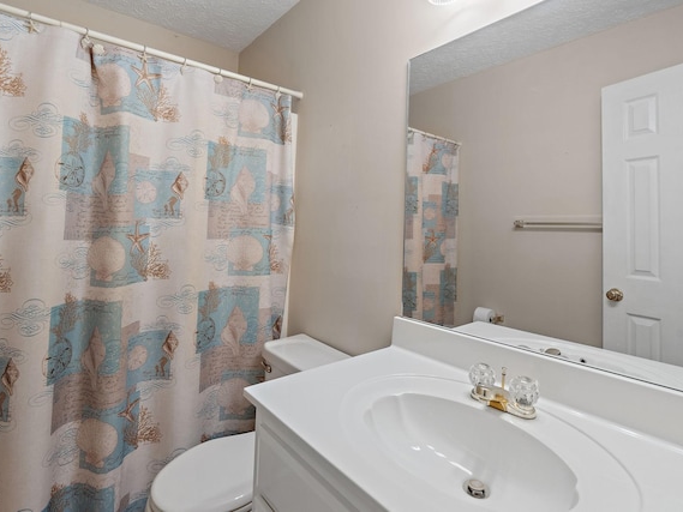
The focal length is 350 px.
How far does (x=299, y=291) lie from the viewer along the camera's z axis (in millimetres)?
1661

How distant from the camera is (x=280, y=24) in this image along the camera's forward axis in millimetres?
1830

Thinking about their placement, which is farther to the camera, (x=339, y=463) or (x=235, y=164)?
(x=235, y=164)

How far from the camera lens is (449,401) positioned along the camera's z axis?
783mm

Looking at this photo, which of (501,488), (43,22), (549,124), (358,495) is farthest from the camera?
(43,22)

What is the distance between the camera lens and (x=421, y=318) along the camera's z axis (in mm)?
1114

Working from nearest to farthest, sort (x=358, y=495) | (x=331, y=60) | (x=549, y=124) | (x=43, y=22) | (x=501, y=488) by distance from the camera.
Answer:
(x=358, y=495) → (x=501, y=488) → (x=549, y=124) → (x=43, y=22) → (x=331, y=60)

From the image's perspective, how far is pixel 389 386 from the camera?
2.76 ft

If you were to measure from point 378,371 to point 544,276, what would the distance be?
496 millimetres

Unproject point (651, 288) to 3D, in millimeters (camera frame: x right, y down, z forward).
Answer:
(657, 69, 706)

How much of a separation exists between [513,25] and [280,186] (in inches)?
42.2

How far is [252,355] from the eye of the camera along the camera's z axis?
1.57 m

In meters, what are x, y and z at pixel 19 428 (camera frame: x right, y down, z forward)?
(-1.00, 0.54, 1.13)

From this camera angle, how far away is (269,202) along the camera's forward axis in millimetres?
1601

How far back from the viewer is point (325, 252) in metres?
1.50

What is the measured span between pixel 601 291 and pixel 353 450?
66 cm

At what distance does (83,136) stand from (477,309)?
4.68ft

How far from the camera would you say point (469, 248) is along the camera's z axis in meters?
1.03

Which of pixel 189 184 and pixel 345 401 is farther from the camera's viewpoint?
pixel 189 184

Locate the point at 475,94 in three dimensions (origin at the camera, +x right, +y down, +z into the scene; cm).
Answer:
(40, -48, 101)

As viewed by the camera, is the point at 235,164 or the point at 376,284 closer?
the point at 376,284

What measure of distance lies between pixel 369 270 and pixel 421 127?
0.53 m

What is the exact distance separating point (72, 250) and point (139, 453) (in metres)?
0.79
